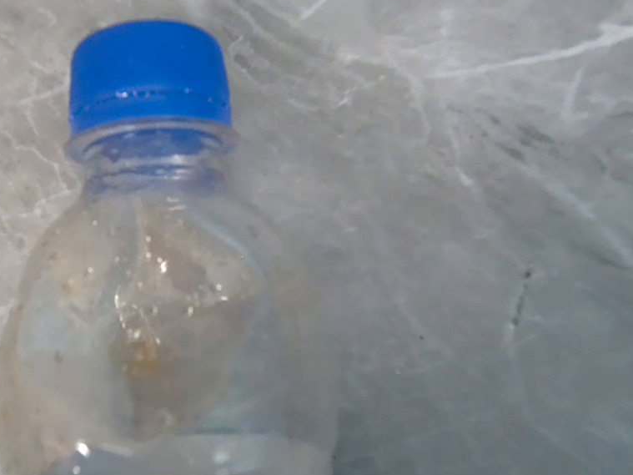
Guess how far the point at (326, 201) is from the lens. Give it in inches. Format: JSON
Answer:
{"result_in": 5.5}
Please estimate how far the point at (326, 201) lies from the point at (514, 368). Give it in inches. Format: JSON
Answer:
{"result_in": 2.1}
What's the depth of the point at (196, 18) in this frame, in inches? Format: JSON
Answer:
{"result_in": 5.5}
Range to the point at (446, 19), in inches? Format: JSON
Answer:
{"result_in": 5.9}
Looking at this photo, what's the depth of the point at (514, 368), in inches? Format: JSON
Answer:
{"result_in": 5.6}
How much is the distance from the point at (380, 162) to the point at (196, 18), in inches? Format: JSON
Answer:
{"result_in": 2.3}
